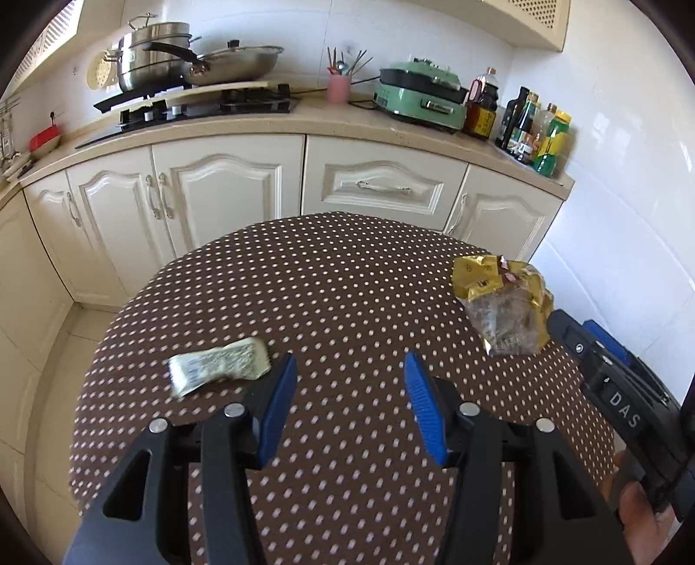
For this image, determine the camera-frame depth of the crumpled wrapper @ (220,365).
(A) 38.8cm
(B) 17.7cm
(B)
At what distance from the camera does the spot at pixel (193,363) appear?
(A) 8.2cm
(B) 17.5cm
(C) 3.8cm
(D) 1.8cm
(B)
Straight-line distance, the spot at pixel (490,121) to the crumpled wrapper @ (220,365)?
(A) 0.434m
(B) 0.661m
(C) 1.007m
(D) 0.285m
(C)
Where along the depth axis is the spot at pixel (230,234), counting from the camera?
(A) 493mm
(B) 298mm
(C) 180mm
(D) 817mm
(B)
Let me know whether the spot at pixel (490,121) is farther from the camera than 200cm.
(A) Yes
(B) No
(B)
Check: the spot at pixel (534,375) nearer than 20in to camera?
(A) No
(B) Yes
(B)
